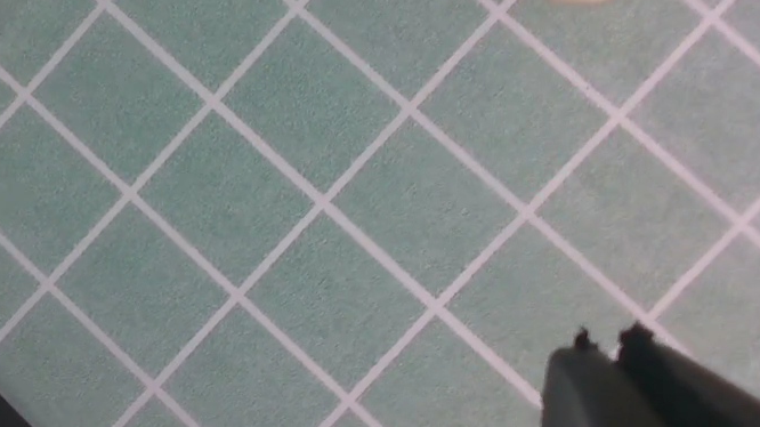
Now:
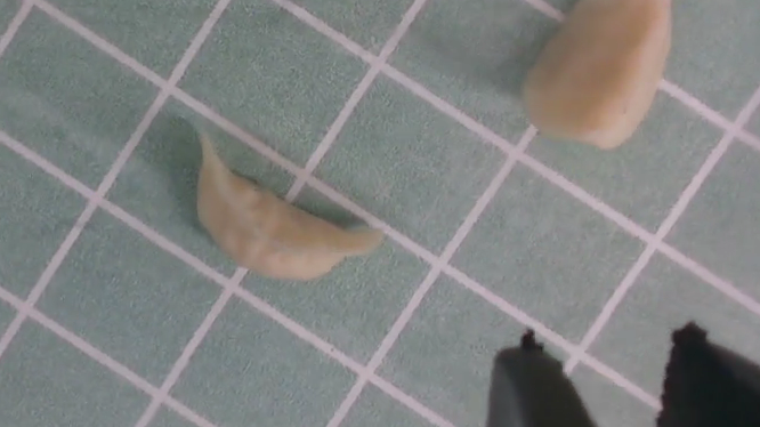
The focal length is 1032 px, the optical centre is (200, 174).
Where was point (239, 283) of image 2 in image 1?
[506, 10]
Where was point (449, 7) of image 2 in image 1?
out of view
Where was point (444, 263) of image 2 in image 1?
[716, 16]
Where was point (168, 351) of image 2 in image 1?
[425, 66]
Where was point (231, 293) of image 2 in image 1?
[496, 19]
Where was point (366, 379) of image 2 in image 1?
[617, 121]
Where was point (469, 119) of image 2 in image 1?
out of view
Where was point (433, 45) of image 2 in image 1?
out of view
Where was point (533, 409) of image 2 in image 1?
on the gripper
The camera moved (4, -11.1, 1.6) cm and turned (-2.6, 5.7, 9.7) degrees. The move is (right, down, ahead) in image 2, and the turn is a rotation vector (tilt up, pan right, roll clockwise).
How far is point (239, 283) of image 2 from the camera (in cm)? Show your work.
In image 1: (506, 10)
Lens distortion: small
With the camera's turn undone = (506, 10) rotated by (2.6, -5.7, -9.7) degrees = (365, -74)
Parallax in y = -74 - 283 = -357 px
Pixels from centre = -74 - 174 = -248 px
Depth = (focal length * move down - pixels from centre * move ahead) / parallax = (1032 * (-11.1) - (-248) * 1.6) / (-357) = (-11455.2 - (-396.8)) / (-357) = -11058.4 / (-357) = 31.0 cm
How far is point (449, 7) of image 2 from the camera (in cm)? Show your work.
In image 1: out of view, so can't triangulate
Depth: about 30.4 cm
